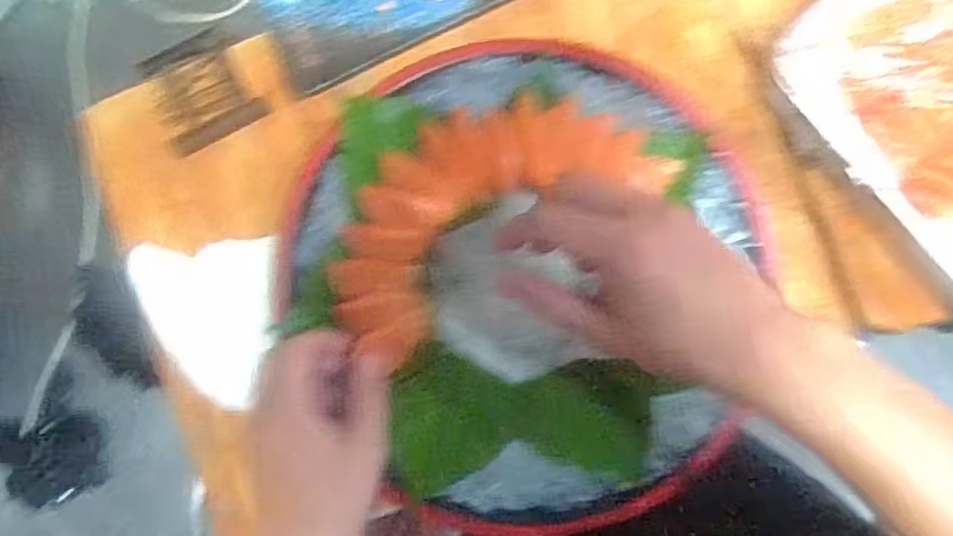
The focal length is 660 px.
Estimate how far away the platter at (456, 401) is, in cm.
42.3
